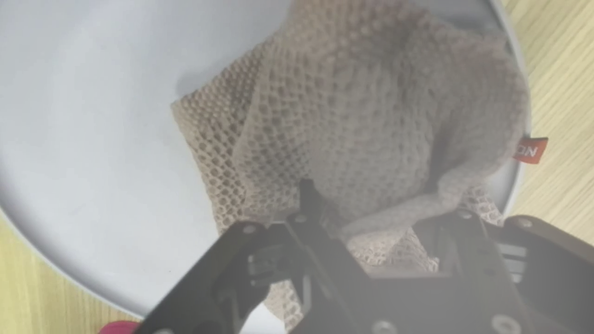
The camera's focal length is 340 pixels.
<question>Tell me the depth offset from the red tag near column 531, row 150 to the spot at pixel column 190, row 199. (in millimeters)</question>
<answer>Around 38mm deeper.</answer>
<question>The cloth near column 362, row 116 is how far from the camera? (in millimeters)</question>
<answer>It's roughly 125mm from the lens.</answer>
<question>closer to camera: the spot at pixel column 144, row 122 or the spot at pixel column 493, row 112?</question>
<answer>Pretty sure it's the spot at pixel column 493, row 112.</answer>
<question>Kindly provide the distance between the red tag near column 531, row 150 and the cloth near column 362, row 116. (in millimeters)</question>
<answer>Roughly 86mm.</answer>
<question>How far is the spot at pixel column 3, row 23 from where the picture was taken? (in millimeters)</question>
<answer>Depth: 136mm.</answer>
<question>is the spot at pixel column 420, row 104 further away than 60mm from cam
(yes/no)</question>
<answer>yes</answer>
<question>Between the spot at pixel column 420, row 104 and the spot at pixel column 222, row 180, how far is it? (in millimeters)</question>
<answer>My estimate is 94mm.</answer>
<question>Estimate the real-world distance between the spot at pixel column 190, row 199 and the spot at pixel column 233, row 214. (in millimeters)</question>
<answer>Roughly 37mm.</answer>
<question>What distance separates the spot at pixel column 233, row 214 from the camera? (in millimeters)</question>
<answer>About 167mm.</answer>
